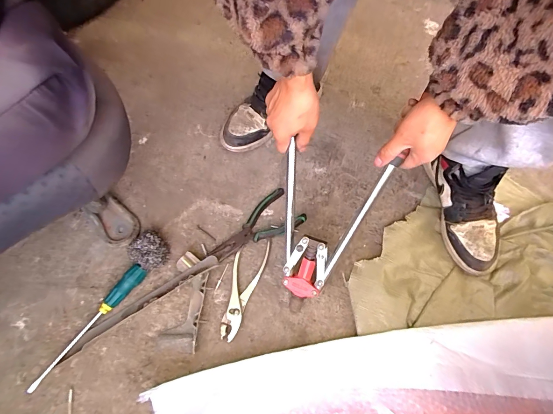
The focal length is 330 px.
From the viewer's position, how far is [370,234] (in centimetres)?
62.7

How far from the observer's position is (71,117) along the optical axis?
0.322 m

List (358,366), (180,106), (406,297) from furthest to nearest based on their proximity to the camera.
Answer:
(180,106)
(406,297)
(358,366)

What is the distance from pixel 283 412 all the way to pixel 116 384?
0.859 ft

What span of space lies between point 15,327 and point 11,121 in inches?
16.54

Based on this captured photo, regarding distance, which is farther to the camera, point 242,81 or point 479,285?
point 242,81

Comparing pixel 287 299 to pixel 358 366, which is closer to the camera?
pixel 358 366

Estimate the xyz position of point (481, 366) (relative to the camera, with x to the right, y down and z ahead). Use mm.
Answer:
(318, 248, 505)

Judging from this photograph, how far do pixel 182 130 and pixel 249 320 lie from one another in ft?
1.400

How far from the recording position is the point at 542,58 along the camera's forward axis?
27.6cm

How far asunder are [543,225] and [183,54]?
86.9 cm

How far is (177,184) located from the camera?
2.159 feet

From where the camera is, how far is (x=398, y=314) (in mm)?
545

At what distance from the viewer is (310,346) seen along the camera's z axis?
52.6 cm

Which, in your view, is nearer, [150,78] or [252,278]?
[252,278]

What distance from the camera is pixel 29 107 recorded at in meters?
0.283

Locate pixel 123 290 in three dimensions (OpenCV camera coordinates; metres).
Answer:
(-0.259, 0.141, 0.548)

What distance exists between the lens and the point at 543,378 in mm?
499

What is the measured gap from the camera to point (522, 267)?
56.5cm

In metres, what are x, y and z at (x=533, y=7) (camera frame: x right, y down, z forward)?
(0.214, -0.167, 0.271)

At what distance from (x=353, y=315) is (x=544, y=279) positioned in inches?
13.53

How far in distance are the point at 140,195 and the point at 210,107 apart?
257 mm

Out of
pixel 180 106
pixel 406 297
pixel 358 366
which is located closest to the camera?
pixel 358 366
